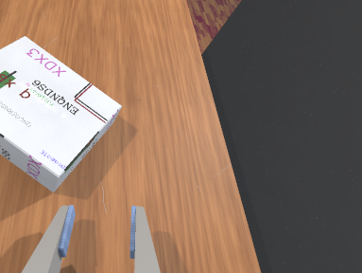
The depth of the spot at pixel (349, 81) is 55.2cm.
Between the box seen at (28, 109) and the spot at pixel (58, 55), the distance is 8.0cm.
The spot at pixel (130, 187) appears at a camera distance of 17.6cm.
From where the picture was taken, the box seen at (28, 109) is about 14.3cm away.
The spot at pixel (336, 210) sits 52.8cm from the camera.
